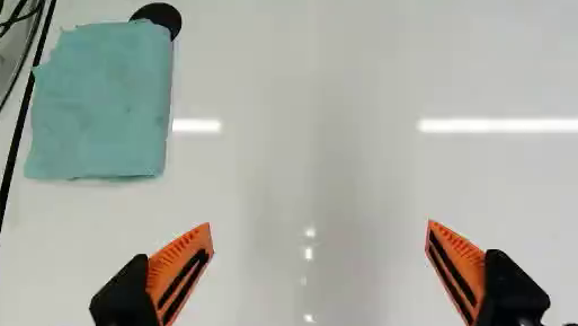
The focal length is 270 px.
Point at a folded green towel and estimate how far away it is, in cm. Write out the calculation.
Position in the image: (101, 103)
Endpoints: (34, 96), (169, 103)
Apparent size = sqrt((169 - 34)^2 + (103 - 96)^2) = 135 px
Physical size: about 20.7 cm
Distance from the camera = focal length * physical size / apparent size = 270 * 20.7 / 135 = 41.4 cm
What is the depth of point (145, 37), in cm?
40.7
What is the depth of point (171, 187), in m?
0.37
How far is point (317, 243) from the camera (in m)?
0.35
